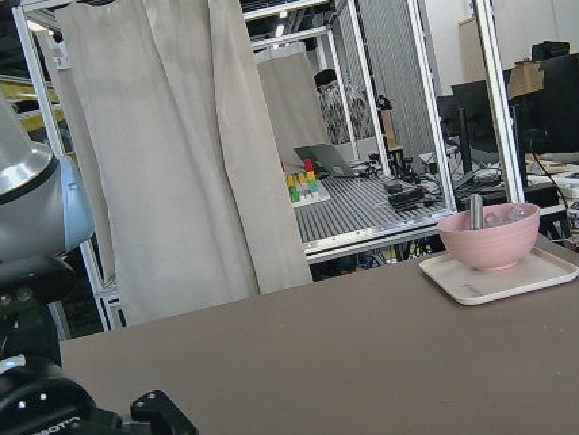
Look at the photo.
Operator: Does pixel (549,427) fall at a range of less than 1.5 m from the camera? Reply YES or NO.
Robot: YES
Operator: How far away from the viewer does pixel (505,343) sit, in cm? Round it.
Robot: Maybe 87 cm.
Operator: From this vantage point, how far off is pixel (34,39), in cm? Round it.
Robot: It's roughly 205 cm from the lens.
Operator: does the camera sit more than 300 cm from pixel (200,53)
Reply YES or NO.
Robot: NO
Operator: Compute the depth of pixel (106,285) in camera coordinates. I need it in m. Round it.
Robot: 2.16 m from the camera.
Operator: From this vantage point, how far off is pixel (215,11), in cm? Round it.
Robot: It's 191 cm away.
